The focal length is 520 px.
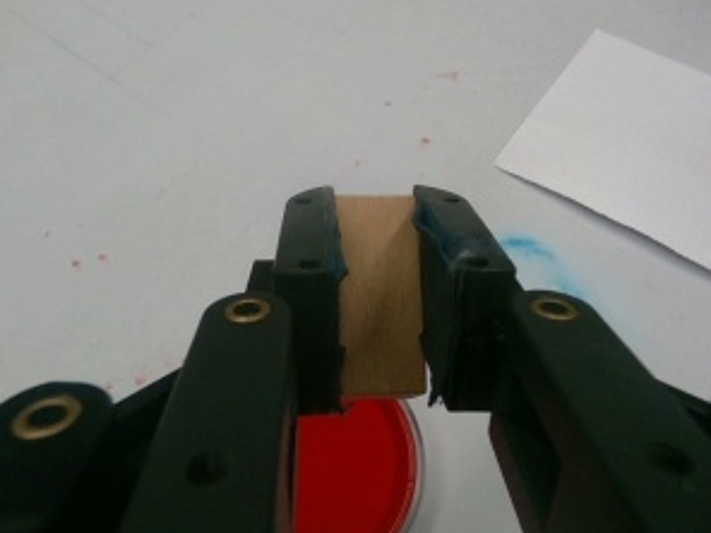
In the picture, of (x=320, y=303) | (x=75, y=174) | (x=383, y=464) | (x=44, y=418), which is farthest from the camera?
(x=75, y=174)

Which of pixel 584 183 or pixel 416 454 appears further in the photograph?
pixel 584 183

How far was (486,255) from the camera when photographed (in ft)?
0.285

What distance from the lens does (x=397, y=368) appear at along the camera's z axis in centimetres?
10.2

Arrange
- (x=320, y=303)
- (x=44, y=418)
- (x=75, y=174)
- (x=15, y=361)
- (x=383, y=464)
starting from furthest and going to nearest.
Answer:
(x=75, y=174)
(x=15, y=361)
(x=383, y=464)
(x=320, y=303)
(x=44, y=418)

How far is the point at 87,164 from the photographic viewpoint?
0.826 ft

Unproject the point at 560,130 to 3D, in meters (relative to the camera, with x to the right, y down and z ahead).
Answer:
(0.095, -0.063, 0.242)

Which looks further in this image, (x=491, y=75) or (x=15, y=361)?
(x=491, y=75)

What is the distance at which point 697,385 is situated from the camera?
0.189 metres

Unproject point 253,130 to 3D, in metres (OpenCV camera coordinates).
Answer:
(-0.050, -0.066, 0.254)

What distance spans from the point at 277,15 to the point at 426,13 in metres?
0.083

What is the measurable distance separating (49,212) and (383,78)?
174 millimetres

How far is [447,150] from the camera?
0.794ft

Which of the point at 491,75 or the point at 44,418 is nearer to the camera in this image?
the point at 44,418

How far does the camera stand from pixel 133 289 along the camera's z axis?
0.220m

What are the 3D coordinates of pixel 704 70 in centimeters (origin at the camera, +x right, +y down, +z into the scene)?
(16.8, -9.4, 25.2)

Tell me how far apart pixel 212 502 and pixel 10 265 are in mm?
230

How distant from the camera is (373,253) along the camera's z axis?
0.349 ft

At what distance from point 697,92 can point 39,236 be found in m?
0.313

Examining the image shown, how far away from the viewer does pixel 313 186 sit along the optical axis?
238 millimetres

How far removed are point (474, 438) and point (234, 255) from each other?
0.399 feet

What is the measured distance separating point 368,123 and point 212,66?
0.094 metres

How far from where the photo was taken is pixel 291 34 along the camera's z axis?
283mm
